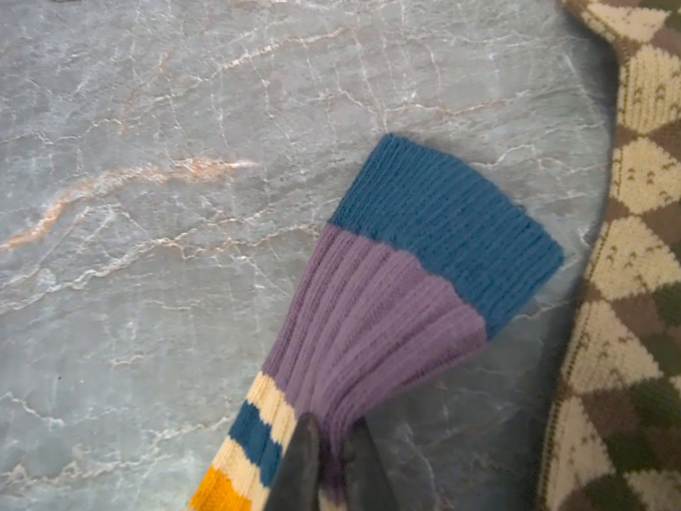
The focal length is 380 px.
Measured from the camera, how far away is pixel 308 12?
0.170 m

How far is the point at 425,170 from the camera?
140 mm

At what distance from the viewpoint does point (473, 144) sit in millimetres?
146

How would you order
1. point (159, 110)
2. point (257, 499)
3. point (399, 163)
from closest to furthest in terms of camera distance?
point (257, 499)
point (399, 163)
point (159, 110)

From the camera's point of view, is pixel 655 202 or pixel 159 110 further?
pixel 159 110

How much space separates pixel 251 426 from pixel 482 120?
132 mm

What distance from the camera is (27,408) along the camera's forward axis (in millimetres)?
156

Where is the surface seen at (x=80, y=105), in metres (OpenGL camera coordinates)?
(-0.130, 0.070, -0.181)

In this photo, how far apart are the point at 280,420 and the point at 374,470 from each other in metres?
0.047

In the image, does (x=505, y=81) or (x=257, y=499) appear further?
(x=505, y=81)

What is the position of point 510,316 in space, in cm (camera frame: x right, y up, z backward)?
(5.5, -1.8, -12.8)

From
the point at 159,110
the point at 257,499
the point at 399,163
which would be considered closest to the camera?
the point at 257,499

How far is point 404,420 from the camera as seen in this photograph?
134 mm

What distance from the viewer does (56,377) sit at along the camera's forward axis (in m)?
0.156

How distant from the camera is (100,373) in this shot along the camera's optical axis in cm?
15.3

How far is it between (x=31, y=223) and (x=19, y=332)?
4.6 centimetres

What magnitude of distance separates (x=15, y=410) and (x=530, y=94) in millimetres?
236

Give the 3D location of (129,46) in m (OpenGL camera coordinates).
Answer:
(-0.107, 0.099, -0.182)

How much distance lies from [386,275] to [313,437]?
54 mm

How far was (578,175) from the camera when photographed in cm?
13.9

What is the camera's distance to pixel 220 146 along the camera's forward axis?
16.4cm

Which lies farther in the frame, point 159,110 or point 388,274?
point 159,110
